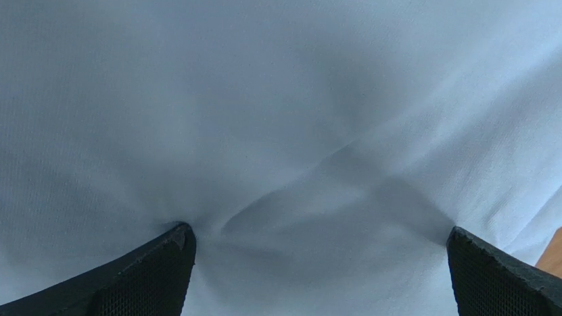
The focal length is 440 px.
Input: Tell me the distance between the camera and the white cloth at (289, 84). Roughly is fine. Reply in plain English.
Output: 123 millimeters from the camera.
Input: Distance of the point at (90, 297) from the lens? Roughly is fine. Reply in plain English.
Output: Maybe 87 millimeters.
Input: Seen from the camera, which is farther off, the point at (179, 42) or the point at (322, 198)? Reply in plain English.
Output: The point at (322, 198) is the farther one.
